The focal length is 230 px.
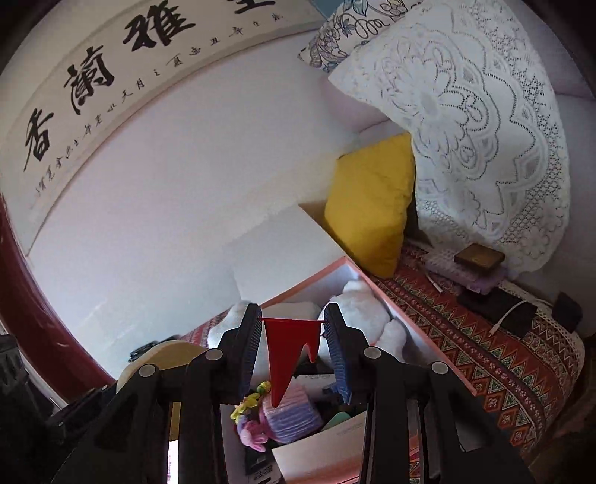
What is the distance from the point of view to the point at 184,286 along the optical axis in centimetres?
83.6

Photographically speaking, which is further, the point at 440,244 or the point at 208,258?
the point at 208,258

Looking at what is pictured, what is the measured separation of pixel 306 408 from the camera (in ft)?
0.738

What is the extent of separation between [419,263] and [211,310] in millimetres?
783

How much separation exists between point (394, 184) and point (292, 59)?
66.7cm

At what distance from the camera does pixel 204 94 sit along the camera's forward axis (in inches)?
25.62

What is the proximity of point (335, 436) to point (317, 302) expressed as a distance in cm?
29.1

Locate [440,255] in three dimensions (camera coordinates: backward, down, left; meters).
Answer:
(-0.476, 0.006, -0.357)

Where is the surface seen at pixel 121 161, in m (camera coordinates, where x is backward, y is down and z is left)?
(-0.645, -0.352, 0.658)

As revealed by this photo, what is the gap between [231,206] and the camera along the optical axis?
31.48 inches

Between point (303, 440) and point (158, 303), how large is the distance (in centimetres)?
85.8

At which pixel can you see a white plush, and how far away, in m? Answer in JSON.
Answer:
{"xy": [358, 309], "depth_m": 0.336}

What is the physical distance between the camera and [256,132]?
0.740 m

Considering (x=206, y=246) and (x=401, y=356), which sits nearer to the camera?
(x=401, y=356)

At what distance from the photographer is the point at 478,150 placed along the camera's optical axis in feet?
0.903

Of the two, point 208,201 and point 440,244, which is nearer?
point 440,244

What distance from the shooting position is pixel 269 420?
0.713 feet

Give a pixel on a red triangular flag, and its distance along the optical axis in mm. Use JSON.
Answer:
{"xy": [287, 350], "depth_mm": 115}

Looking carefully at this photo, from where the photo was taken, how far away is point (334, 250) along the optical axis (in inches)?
24.92
